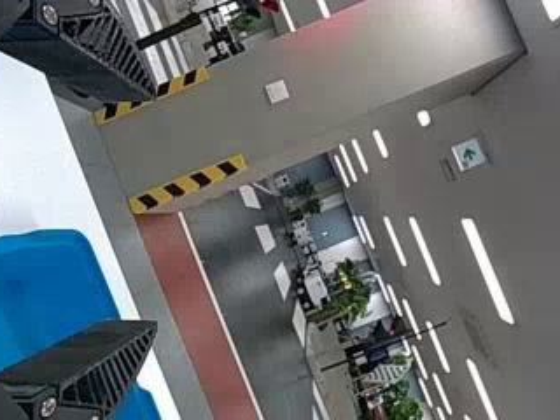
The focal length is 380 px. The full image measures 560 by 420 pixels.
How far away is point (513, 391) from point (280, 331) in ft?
10.671

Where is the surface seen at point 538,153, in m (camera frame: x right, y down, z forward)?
(1.799, -0.397, 2.550)

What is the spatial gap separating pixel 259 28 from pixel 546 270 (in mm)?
6340

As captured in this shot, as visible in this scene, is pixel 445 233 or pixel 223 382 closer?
pixel 223 382

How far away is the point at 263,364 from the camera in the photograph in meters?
4.040

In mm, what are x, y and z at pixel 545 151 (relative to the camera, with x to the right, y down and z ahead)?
(1796, -398, 2476)

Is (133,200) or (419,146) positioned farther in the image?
(419,146)

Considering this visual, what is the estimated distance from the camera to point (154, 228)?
109.41 inches

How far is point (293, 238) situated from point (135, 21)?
18.925 feet

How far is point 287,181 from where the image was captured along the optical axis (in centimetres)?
926.2

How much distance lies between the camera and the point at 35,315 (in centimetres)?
43.3

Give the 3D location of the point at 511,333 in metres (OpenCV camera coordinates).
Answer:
(2.720, 1.449, 4.314)

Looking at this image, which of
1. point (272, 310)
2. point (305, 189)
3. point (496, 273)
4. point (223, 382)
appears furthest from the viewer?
point (305, 189)

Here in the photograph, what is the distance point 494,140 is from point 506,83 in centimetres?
57.6

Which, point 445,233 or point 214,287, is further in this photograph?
point 445,233

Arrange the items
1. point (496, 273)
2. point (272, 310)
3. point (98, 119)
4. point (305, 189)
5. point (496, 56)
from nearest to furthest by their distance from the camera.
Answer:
point (496, 56), point (98, 119), point (496, 273), point (272, 310), point (305, 189)

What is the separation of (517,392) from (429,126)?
12.266 ft

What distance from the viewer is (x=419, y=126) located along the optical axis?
14.615 feet

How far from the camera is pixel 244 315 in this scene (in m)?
4.124

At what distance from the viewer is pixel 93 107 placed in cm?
257.9

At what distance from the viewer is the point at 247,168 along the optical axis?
8.210 ft

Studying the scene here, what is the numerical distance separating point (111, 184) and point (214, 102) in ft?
2.698

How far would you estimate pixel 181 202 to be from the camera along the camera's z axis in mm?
2755
